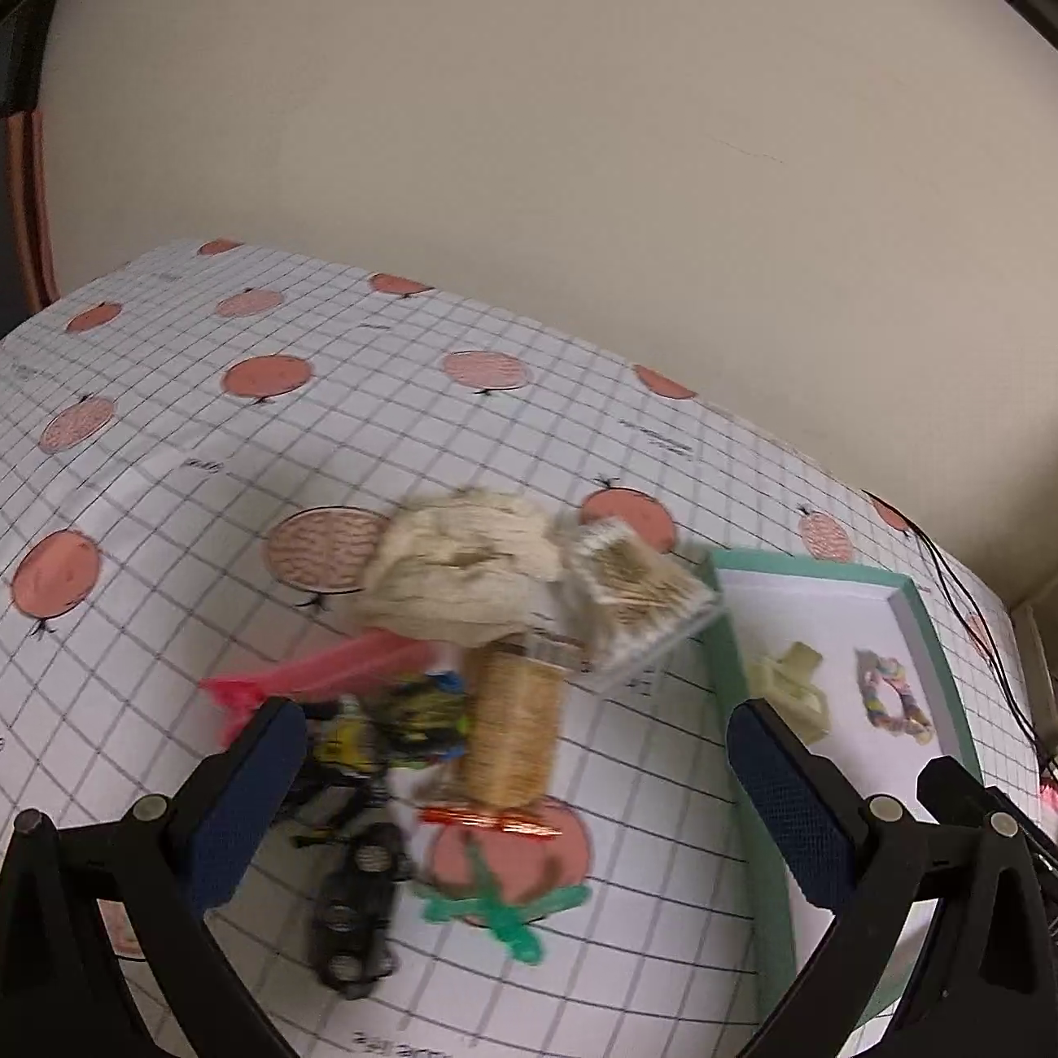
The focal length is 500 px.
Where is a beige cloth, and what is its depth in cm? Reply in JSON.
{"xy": [455, 567], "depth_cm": 22.6}
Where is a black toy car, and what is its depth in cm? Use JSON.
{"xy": [351, 956], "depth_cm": 12.4}
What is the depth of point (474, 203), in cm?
43.8
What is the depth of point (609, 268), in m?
0.443
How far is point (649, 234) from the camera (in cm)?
40.8
